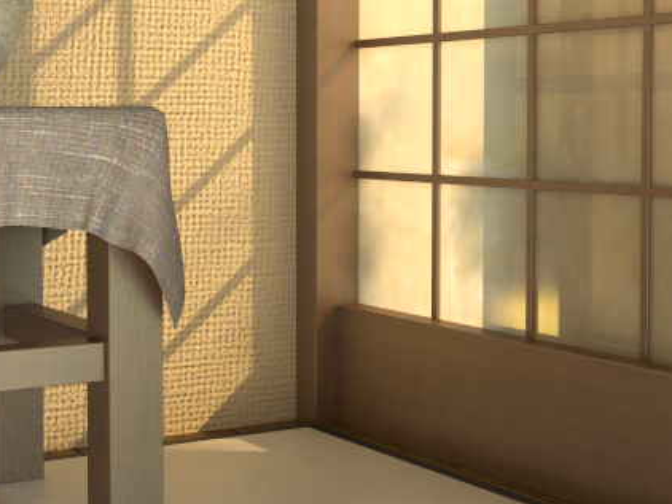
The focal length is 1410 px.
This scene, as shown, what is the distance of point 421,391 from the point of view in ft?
8.19

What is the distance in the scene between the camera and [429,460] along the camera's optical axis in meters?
2.45

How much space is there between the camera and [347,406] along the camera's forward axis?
8.86 ft

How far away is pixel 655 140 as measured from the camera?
6.76 ft

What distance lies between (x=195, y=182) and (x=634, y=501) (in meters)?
1.01

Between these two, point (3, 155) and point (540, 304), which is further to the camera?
point (540, 304)

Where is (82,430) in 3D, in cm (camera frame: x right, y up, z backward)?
(-45, -32, -253)

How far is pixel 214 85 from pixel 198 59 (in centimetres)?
6

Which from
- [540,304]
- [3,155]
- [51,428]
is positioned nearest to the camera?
[3,155]

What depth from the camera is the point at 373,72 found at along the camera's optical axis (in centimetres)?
266

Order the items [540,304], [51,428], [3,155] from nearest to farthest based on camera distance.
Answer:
[3,155], [540,304], [51,428]

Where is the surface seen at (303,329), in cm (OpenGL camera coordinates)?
(-6, -15, -274)

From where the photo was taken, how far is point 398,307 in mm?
2626

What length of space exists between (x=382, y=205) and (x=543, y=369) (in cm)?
56

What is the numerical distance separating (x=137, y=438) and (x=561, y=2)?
949 mm

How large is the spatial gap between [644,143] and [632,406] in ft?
1.25

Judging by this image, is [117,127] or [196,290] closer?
[117,127]

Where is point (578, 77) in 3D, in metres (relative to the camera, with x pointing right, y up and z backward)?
(0.38, 0.27, -2.19)

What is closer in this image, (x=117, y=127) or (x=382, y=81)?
(x=117, y=127)

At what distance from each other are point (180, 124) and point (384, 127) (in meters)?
0.38

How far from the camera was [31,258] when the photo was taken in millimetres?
2227

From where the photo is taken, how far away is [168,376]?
2617 millimetres

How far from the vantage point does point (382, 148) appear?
8.67 feet
